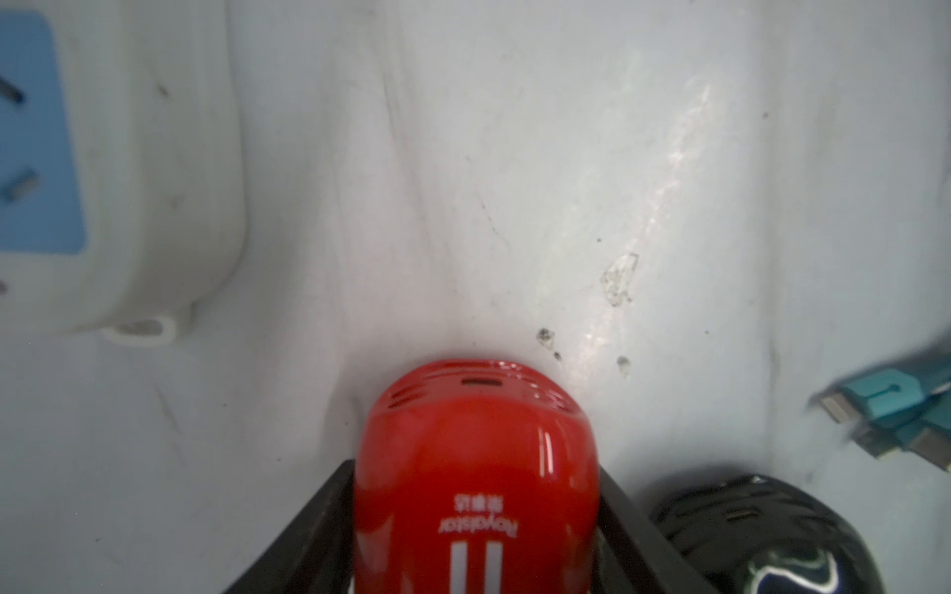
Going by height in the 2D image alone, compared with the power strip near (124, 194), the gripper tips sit lower.
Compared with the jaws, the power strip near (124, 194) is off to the left.
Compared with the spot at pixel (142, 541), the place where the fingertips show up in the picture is higher.
